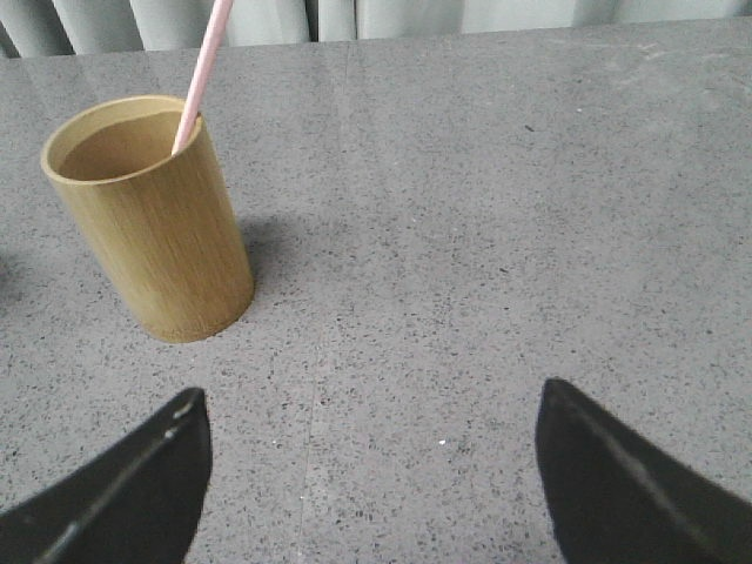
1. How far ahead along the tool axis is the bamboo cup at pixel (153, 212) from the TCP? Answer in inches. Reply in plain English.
7.1 inches in the pointing direction.
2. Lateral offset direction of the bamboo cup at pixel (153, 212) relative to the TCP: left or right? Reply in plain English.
Left, no doubt.
